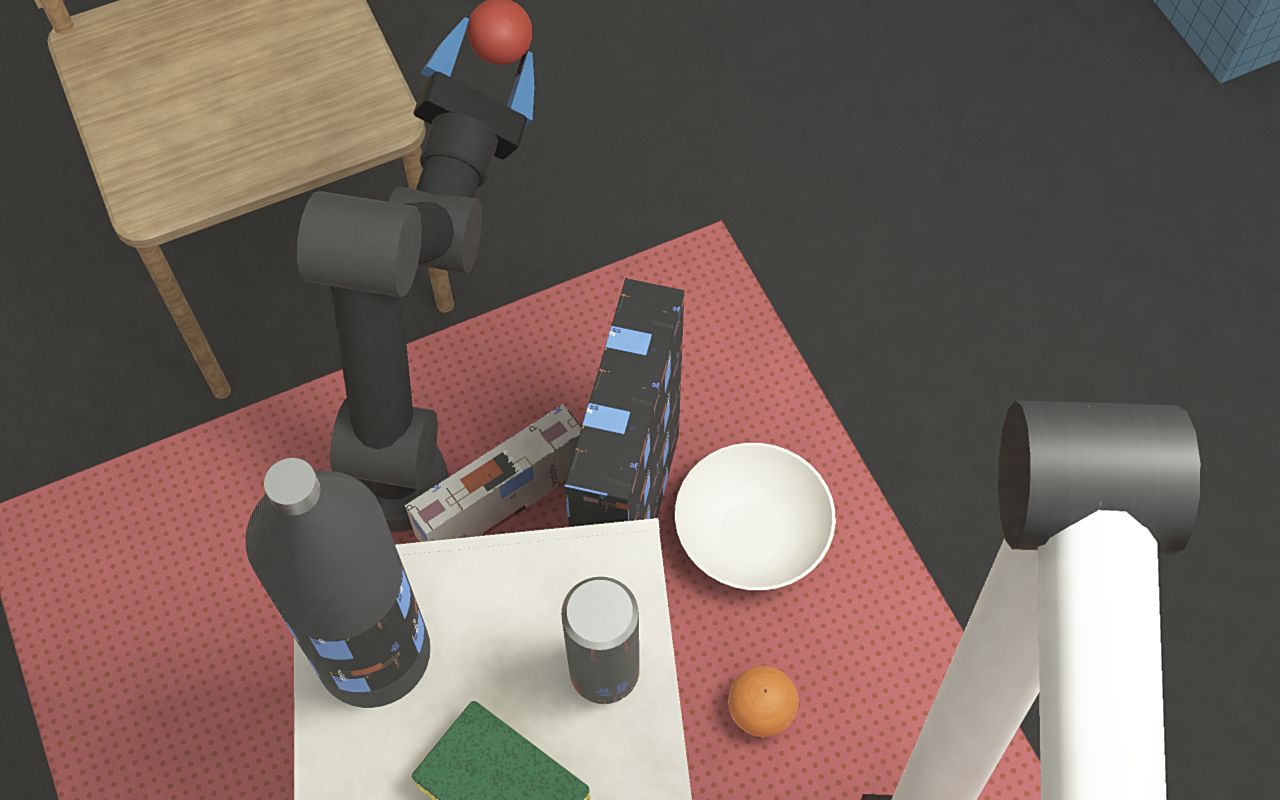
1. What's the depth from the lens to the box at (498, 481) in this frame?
About 4.9 feet.
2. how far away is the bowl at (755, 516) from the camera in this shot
About 5.1 feet.
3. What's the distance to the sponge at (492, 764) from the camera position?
About 3.7 feet.
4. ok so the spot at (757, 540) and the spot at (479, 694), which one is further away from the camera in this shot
The spot at (757, 540).
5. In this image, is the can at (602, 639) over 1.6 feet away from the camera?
Yes.
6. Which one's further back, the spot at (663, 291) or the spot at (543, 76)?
The spot at (543, 76).
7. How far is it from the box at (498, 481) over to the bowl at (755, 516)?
About 0.9 feet.
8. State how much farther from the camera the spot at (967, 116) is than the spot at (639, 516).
About 4.4 feet.
